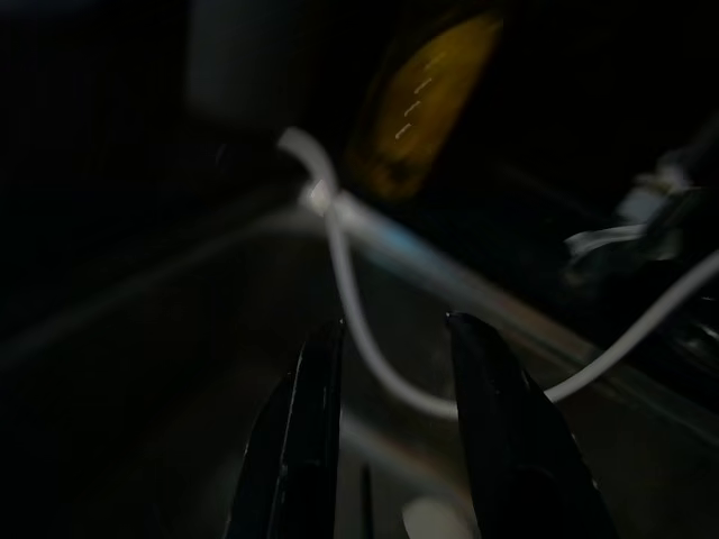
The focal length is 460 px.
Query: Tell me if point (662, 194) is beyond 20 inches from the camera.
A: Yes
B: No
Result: B: No
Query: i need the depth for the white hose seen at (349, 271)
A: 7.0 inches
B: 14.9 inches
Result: B: 14.9 inches
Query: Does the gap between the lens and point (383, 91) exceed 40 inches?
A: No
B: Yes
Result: A: No
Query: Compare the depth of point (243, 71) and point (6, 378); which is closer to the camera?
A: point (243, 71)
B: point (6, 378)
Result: B: point (6, 378)
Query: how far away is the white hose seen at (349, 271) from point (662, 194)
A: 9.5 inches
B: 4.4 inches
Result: A: 9.5 inches
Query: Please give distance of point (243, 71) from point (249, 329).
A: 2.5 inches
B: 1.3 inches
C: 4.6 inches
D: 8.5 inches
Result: D: 8.5 inches
